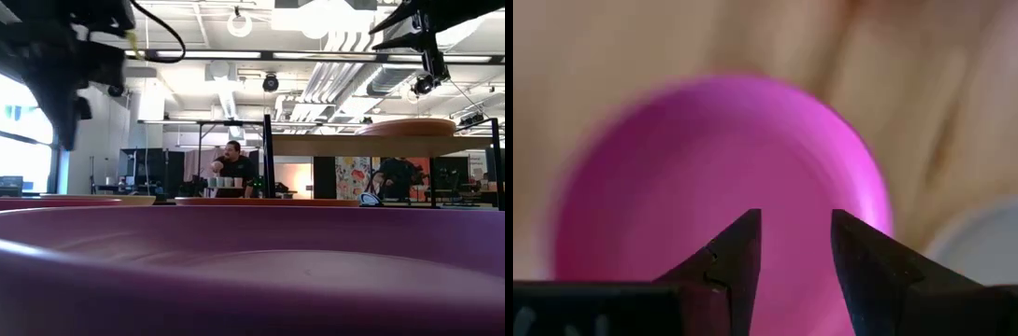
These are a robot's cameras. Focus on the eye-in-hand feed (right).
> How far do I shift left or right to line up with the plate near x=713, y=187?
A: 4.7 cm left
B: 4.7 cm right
A
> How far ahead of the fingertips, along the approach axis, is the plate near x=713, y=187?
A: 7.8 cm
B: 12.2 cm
A
